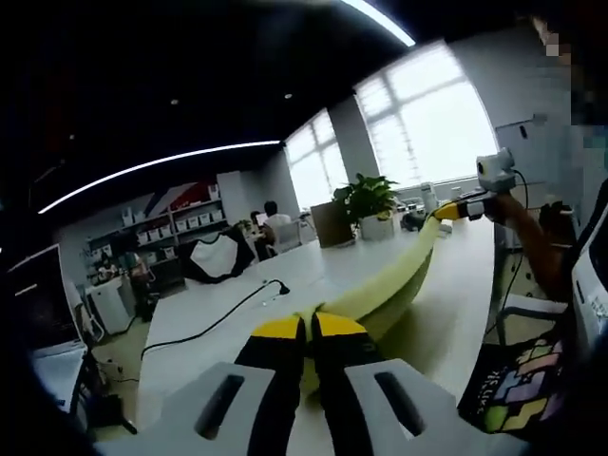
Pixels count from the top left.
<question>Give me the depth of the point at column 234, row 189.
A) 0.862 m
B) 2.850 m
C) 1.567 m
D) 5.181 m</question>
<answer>D)</answer>
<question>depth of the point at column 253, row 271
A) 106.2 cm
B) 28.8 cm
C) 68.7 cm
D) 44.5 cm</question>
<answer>A)</answer>
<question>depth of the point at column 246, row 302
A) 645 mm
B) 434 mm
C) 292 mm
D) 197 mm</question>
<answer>A)</answer>
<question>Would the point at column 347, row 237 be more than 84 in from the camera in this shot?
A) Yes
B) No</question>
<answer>B)</answer>
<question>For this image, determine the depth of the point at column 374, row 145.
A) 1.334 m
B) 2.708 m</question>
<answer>B)</answer>
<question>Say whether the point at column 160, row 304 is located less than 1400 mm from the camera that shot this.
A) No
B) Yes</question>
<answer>B)</answer>
